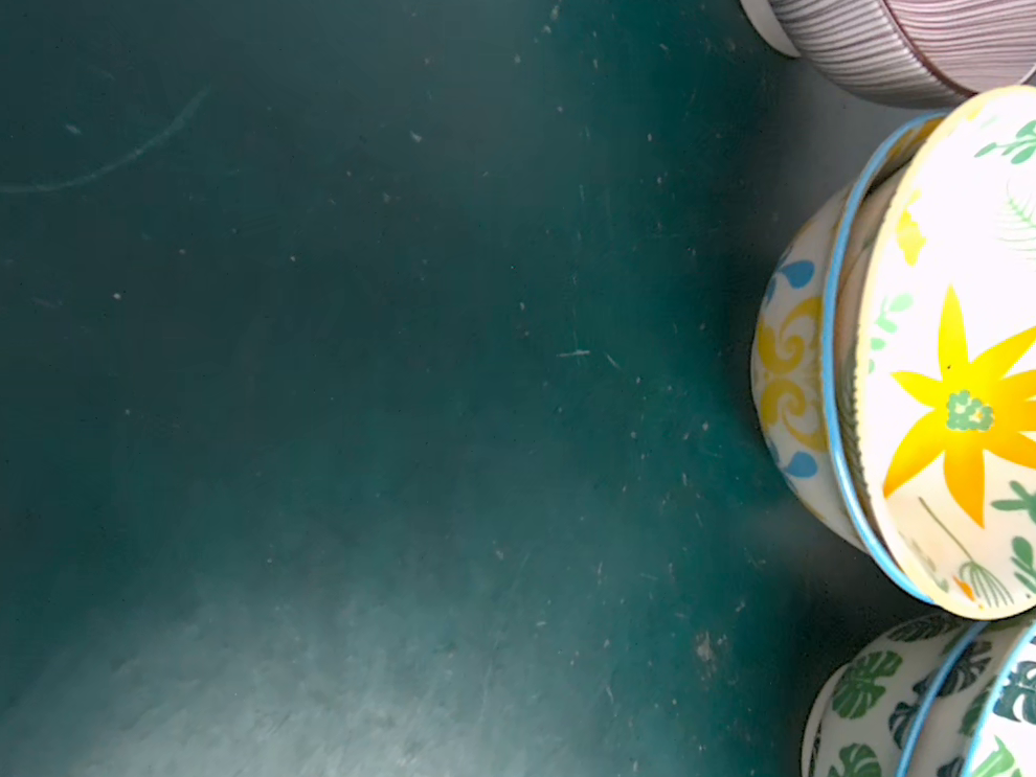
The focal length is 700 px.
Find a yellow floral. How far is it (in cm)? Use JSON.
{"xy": [989, 357], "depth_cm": 21.7}
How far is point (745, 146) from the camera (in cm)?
20.5
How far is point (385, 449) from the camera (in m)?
0.150
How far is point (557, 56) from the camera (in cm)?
17.0
